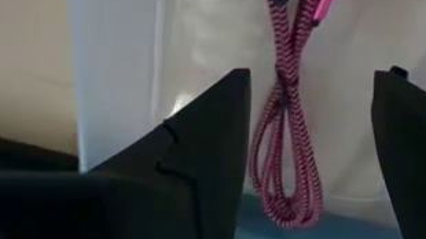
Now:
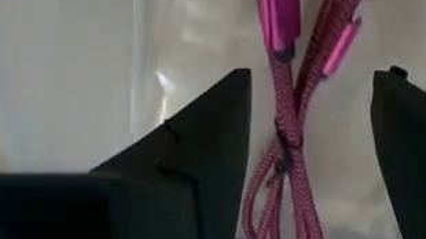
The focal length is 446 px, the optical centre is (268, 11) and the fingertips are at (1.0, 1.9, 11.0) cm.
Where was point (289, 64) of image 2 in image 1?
[285, 7]
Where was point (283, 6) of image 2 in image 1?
out of view
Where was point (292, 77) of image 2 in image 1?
[288, 20]
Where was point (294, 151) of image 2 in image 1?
[291, 88]
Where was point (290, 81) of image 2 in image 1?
[286, 23]
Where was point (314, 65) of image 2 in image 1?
[306, 10]
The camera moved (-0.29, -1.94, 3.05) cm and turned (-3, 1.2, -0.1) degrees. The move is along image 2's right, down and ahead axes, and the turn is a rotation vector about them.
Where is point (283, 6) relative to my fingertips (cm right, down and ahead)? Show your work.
Same point in image 1: out of view, so can't triangulate
Depth ≈ 11.1 cm
Right of the camera = (x − centre x) × depth ÷ focal length = (283 − 268) × 11.1 ÷ 446 = 0.4 cm
Down from the camera = (y − centre y) × depth ÷ focal length = (6 − 11) × 11.1 ÷ 446 = -0.1 cm
From the fingertips = (right, down, depth) − fingertips = (0.4, -0.1, 11.1) − (1.0, 1.9, 11.0) = (-0.6, -2.0, 0.1) cm
Would the fingertips close on that exact spot? no
